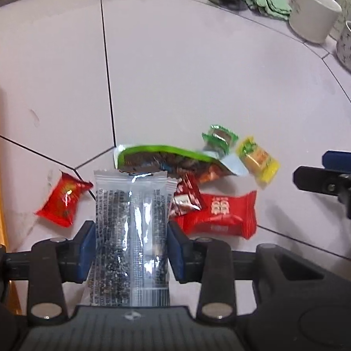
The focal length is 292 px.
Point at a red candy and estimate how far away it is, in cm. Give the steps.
Location: (64, 198)
Edge pixels: (50, 192), (77, 207)
Size in the image = √((77 - 50)² + (207 - 192)²) = 31 px
Actual size ≈ 2.4 cm
Depth = focal length × actual size / size in the image = 292 × 2.4 / 31 = 22.6 cm
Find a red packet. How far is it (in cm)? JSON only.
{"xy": [218, 214], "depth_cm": 21.2}
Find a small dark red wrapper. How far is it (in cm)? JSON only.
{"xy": [186, 196], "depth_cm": 22.2}
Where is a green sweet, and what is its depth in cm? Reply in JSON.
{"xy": [220, 138], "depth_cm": 25.6}
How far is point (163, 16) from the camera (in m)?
0.408
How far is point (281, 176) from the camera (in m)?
0.271
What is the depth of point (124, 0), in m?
0.429
